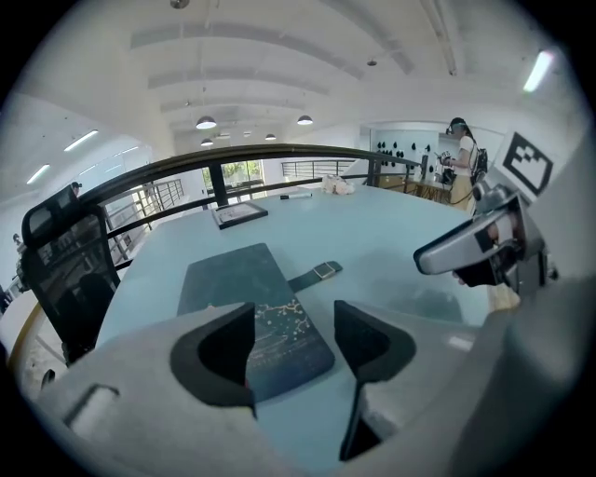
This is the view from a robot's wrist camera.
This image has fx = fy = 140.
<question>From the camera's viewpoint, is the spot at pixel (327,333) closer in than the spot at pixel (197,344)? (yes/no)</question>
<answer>no</answer>
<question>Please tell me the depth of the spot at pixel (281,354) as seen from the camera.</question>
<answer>9.4 centimeters</answer>
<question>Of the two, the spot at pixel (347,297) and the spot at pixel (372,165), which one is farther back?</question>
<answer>the spot at pixel (372,165)</answer>
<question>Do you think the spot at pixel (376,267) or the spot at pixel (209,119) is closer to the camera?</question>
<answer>the spot at pixel (376,267)</answer>
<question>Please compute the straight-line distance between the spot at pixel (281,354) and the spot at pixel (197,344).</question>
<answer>8.2 centimeters</answer>
